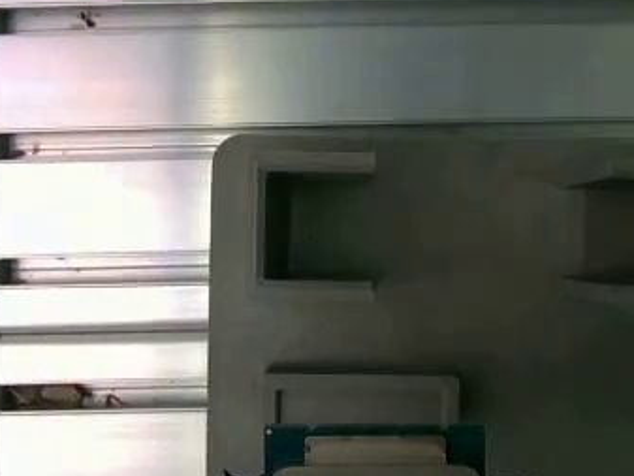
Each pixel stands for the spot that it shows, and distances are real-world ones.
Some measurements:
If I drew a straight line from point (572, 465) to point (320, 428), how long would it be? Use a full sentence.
A string stretched from point (572, 465) to point (320, 428) would measure 11.5 centimeters.
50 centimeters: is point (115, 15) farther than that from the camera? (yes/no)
no
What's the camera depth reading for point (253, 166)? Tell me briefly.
Point (253, 166) has a depth from the camera of 19.3 centimeters.
